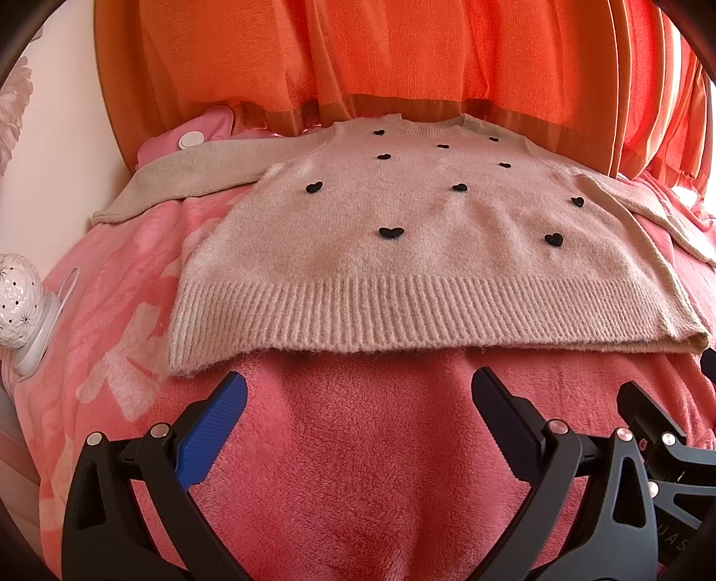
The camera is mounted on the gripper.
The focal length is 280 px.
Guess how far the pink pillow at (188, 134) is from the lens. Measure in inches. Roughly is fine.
15 in.
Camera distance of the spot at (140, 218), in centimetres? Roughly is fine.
31 cm.
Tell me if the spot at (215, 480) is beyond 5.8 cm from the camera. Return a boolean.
True
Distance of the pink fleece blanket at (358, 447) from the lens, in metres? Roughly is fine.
0.11 m.
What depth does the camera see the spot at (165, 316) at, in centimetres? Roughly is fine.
18 cm.
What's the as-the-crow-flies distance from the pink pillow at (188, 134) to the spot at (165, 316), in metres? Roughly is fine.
0.43 m.
